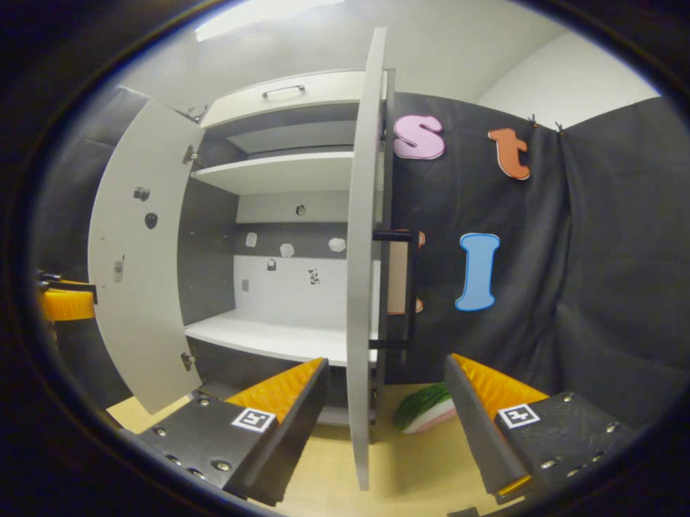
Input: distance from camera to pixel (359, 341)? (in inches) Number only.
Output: 5.9
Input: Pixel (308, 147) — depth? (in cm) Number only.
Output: 69.7
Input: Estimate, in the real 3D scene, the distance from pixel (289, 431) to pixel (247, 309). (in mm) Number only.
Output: 771
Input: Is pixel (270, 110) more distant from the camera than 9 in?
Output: Yes.
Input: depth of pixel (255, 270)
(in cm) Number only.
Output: 75.1
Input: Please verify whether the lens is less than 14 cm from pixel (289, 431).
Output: Yes.
